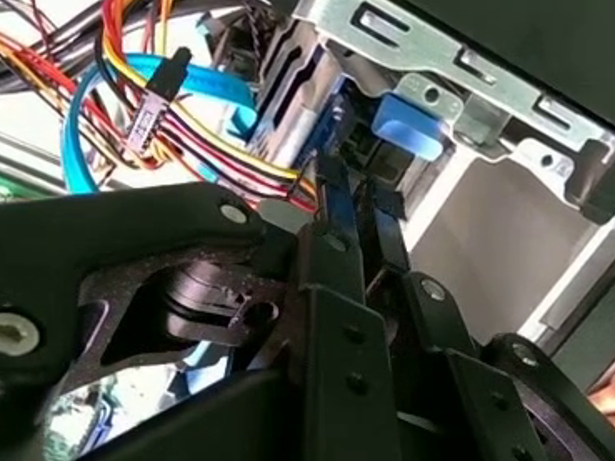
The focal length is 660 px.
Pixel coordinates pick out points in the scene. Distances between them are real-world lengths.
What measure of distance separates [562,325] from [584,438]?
0.080 meters

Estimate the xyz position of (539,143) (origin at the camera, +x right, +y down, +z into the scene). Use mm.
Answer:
(58, -22, 164)

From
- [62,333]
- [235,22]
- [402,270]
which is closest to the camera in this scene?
[62,333]

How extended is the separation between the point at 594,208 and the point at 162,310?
0.111m

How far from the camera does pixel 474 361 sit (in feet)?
0.328

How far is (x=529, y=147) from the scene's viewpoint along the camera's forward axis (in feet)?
0.541

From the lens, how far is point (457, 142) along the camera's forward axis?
0.165m

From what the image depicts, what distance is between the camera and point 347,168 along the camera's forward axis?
0.521 ft

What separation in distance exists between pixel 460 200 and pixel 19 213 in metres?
0.228

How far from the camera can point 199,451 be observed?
7.2 centimetres

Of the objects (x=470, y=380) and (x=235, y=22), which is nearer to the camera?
(x=470, y=380)

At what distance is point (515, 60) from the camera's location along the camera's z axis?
0.140 meters

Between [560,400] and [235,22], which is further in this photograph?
[235,22]

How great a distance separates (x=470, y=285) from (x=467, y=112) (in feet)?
0.339

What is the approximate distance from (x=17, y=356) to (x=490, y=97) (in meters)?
0.116

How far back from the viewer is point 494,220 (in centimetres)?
25.4

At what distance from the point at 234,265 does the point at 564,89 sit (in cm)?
8.5

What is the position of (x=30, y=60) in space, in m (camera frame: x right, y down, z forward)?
(-0.092, -0.056, 0.220)

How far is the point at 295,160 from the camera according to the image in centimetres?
17.2

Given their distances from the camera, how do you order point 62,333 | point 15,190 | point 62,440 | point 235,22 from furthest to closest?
point 62,440 → point 15,190 → point 235,22 → point 62,333

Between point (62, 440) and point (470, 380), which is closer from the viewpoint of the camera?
point (470, 380)

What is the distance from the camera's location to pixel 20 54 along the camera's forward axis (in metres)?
0.220

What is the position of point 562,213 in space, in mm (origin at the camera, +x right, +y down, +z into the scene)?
(81, -5, 209)
